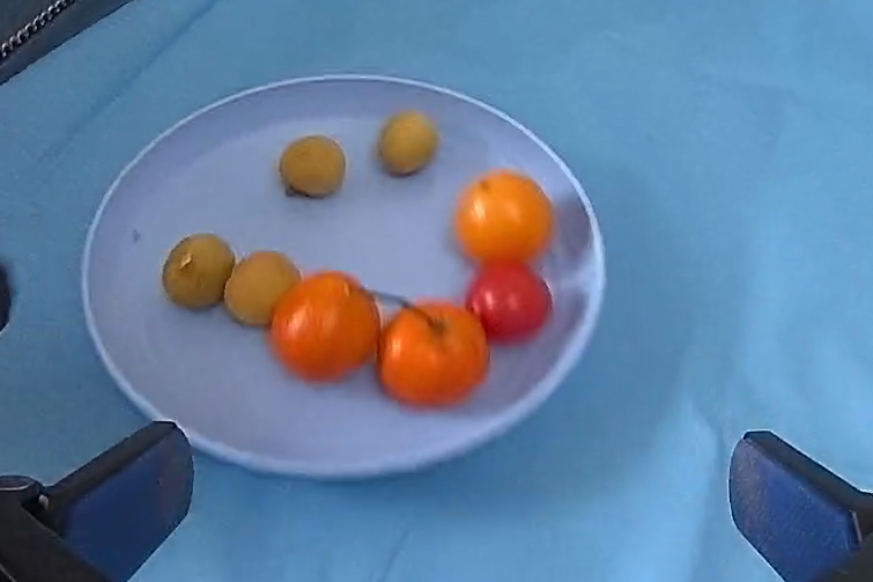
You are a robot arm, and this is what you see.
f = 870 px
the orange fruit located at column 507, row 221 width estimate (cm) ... 4
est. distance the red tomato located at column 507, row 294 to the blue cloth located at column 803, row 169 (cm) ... 18
